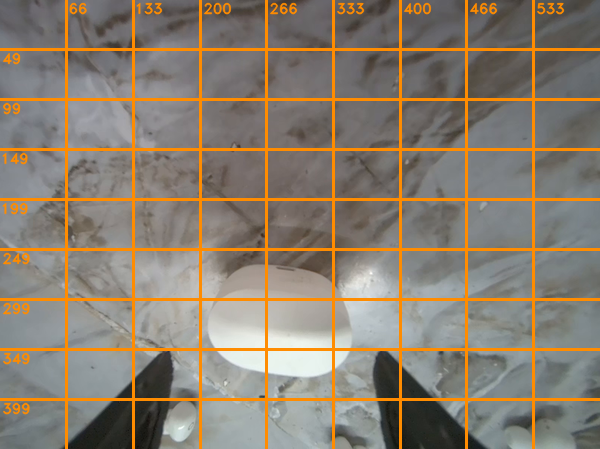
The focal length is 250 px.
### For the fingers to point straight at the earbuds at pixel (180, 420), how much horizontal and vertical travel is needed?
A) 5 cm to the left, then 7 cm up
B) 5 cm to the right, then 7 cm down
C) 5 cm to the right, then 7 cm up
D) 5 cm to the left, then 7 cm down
D

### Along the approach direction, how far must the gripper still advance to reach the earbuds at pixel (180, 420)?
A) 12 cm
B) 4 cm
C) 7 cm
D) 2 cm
D

